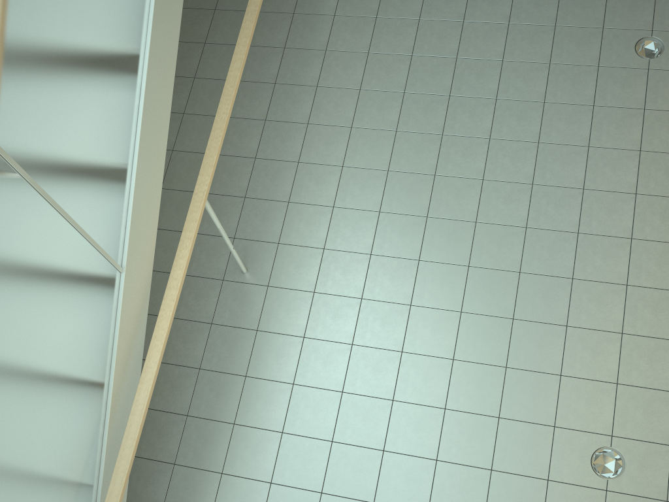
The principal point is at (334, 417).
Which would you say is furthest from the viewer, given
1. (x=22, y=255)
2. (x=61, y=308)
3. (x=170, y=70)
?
(x=170, y=70)

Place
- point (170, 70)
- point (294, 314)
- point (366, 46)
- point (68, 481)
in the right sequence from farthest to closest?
point (366, 46) → point (294, 314) → point (170, 70) → point (68, 481)

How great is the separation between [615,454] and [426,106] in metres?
2.69

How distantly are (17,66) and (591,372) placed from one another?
3.13 meters

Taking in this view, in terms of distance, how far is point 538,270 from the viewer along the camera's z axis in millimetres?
3532

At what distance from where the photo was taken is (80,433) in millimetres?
2484

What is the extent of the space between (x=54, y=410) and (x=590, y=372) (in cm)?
291

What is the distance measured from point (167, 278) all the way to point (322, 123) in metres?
1.58

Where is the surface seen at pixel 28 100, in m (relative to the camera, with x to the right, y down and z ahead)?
(-1.04, -1.08, 1.89)

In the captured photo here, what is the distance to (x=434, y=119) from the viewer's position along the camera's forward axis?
3888mm

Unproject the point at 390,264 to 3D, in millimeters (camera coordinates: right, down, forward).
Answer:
(370, -1010, 3672)

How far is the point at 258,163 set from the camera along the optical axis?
3.99 m

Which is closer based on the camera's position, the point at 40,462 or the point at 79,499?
the point at 40,462

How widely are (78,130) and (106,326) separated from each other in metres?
0.80

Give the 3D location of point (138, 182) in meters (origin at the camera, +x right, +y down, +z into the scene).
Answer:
(-0.91, -1.09, 2.57)

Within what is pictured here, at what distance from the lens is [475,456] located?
10.9 feet

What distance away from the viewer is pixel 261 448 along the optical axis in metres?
3.49

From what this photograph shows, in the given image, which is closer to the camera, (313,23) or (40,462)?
(40,462)

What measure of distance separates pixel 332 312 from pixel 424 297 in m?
0.60

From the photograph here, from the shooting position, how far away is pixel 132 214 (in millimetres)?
2570

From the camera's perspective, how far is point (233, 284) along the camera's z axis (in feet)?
12.4

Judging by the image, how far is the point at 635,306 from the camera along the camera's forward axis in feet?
11.2

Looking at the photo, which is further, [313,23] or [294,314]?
[313,23]
